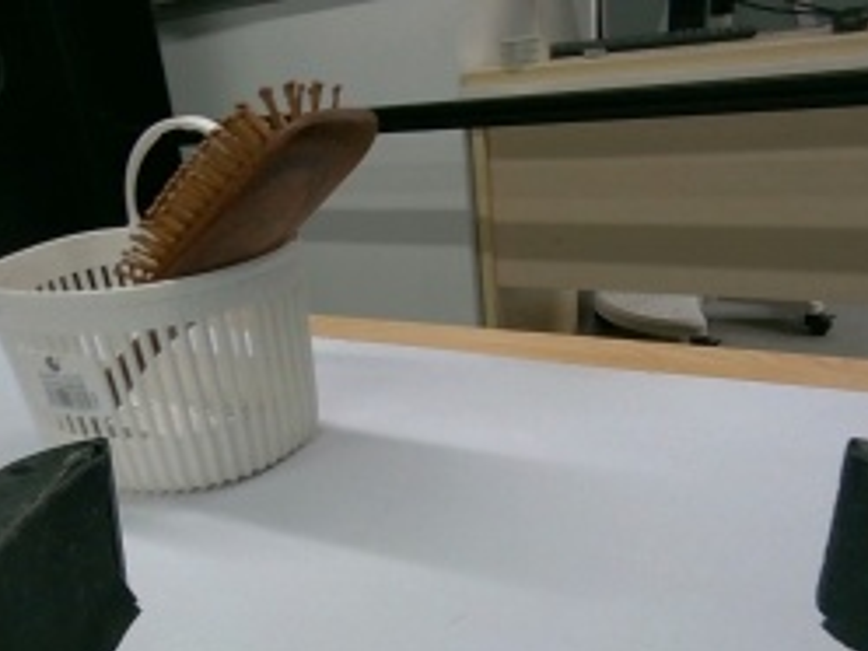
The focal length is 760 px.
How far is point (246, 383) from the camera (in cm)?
33.8
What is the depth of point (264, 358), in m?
0.340
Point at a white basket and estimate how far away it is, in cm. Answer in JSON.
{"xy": [162, 365], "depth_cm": 31.9}
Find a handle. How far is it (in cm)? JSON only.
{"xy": [176, 124], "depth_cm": 37.3}
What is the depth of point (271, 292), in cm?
33.3
